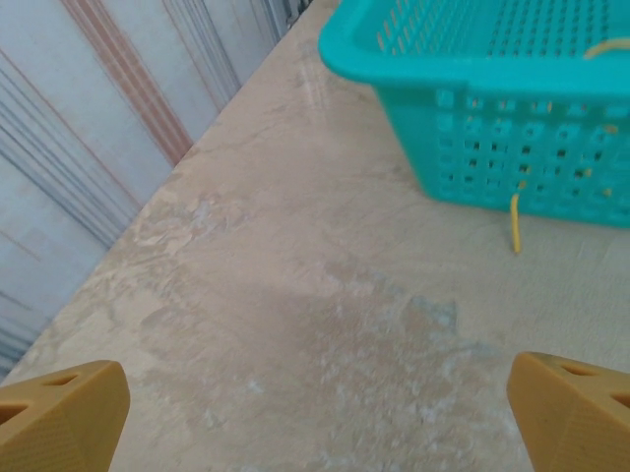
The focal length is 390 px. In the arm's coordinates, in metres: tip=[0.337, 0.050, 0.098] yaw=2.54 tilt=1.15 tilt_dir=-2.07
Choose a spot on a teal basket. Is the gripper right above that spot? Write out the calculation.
Teal basket: at (499, 110)
Going straight down, the gripper lands at: (358, 443)
Gap right in the picture ≈ 0.068 m
Gap up in the picture ≈ 0.089 m
Picture right, in the arm's axes = (cos(yaw), sin(yaw)) = (cos(2.54), sin(2.54)) = (-0.824, 0.566)
Picture up, in the arm's axes = (-sin(yaw), cos(yaw)) = (-0.566, -0.824)
Move = gap right × picture right + gap up × picture up = 0.068 × (-0.824, 0.566) + 0.089 × (-0.566, -0.824) = (-0.106, -0.035) m
Goal = tip + move = (0.337, 0.050) + (-0.106, -0.035) = (0.231, 0.015) m
Length of the move = √((-0.106)² + (-0.035)²) = 0.112 m
Lined up (within 0.02 m)? 0.112 ≥ 0.02, so no
